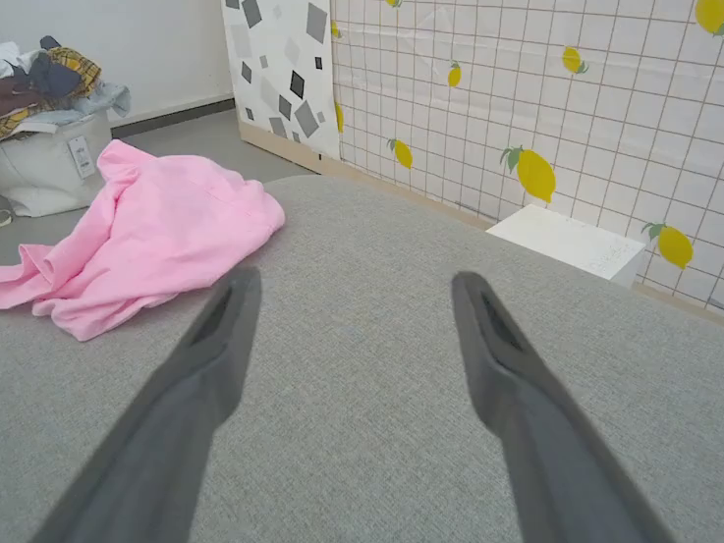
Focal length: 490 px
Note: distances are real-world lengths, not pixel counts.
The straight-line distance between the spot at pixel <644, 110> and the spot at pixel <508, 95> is 24 cm.
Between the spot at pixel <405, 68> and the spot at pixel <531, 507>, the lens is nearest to the spot at pixel <531, 507>.
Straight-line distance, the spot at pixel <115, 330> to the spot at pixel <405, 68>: 90 cm.
